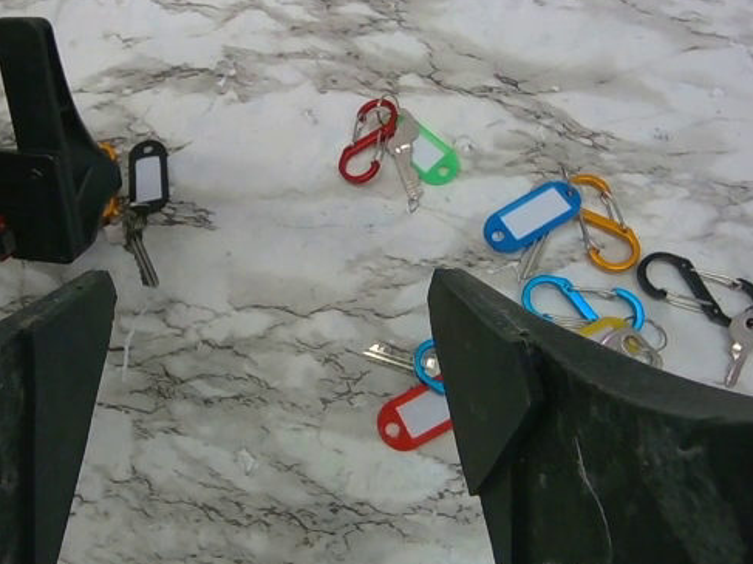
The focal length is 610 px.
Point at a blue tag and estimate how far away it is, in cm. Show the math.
Location: (520, 223)
Edge pixels: (489, 242), (576, 189)
Size in the image = √((576 - 489)² + (242 - 189)²) = 102 px
Actual size ≈ 4.8 cm
Depth = focal length × actual size / size in the image = 610 × 4.8 / 102 = 28.7 cm
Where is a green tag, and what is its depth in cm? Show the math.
Location: (435, 158)
Edge pixels: (413, 146), (454, 177)
Size in the image = √((454 - 413)² + (177 - 146)²) = 51 px
Actual size ≈ 2.7 cm
Depth = focal length × actual size / size in the image = 610 × 2.7 / 51 = 32.3 cm
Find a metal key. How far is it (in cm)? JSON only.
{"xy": [747, 331], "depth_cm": 25.5}
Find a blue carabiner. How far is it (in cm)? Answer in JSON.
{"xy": [421, 365], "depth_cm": 27.3}
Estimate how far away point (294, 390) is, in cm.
27.8
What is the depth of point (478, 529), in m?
0.242
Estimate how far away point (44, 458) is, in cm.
10.6
